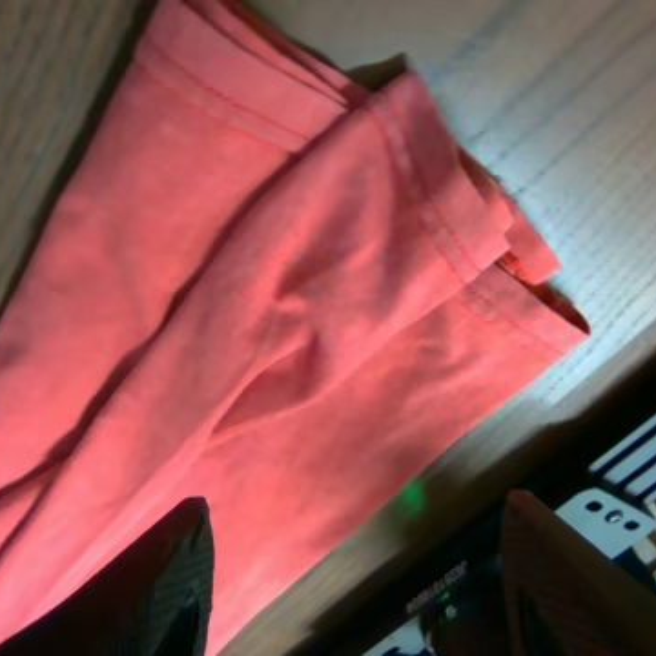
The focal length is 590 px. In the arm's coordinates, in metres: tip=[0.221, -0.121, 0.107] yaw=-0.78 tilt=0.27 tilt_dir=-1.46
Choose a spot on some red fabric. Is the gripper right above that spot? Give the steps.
Red fabric: pixel (272, 327)
Spot straight below the gripper: (281, 247)
Offset right in the image ≈ -0.005 m
Offset up in the image ≈ -0.028 m
Image right, in the arm's axes = (cos(yaw), sin(yaw)) = (cos(-0.78), sin(-0.78)) = (0.711, -0.703)
Image up, in the arm's axes = (-sin(yaw), cos(yaw)) = (0.703, 0.711)
Move = offset right × image right + offset up × image up = -0.005 × (0.711, -0.703) + (-0.028) × (0.703, 0.711) = (-0.023, -0.016) m
Target = tip + move = (0.221, -0.121) + (-0.023, -0.016) = (0.198, -0.137) m
Length of the move = √((-0.023)² + (-0.016)²) = 0.028 m
Lined up (within 0.02 m)? 0.028 ≥ 0.02, so no
